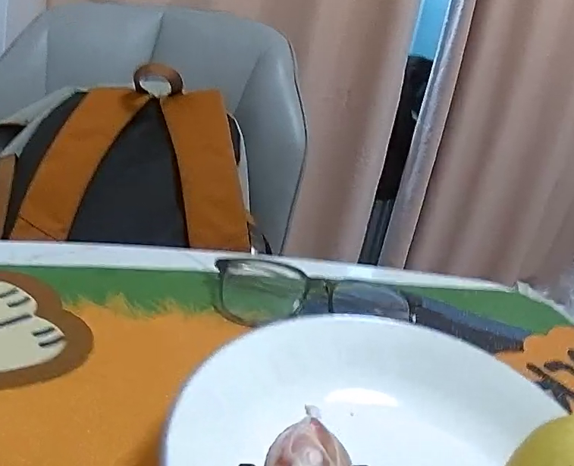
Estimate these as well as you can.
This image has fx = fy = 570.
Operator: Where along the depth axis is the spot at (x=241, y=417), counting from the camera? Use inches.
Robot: 9.4 inches
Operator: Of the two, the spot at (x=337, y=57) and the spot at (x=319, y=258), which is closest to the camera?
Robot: The spot at (x=337, y=57)
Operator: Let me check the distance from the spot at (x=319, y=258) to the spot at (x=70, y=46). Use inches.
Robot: 43.0 inches
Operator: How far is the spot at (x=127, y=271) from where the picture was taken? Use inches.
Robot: 15.1 inches
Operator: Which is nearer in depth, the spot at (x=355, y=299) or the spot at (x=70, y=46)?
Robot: The spot at (x=355, y=299)
